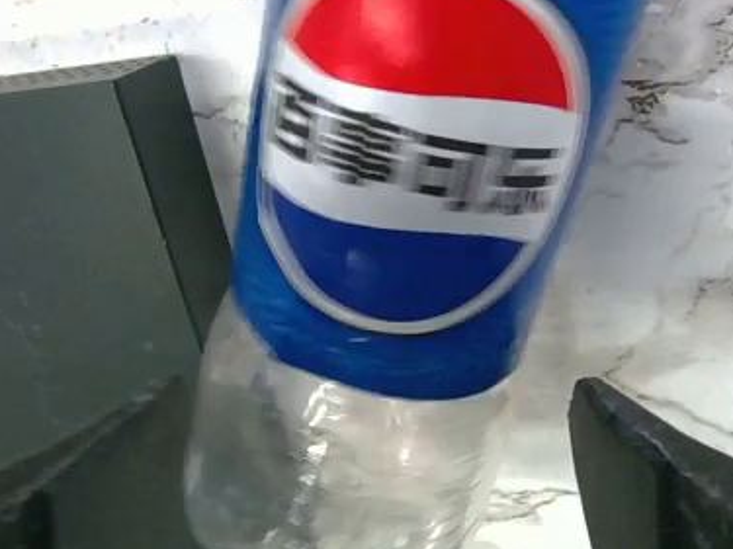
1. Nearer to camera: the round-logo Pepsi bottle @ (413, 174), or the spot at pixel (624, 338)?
the round-logo Pepsi bottle @ (413, 174)
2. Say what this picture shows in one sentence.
It shows a close view of a Pepsi bottle with Chinese characters on its label, between dark gripper fingers over a pale marbled surface.
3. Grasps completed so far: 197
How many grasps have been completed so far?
197 grasps have been completed so far.
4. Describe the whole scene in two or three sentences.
A clear plastic bottle with a blue label and a round red, white and blue logo lies on a white, marbled surface. To its left is a dark grey, box-like object with flat sides. Dark gripper fingers show at the lower left and lower right edges of the photo.
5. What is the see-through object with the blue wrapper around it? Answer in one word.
Bottle
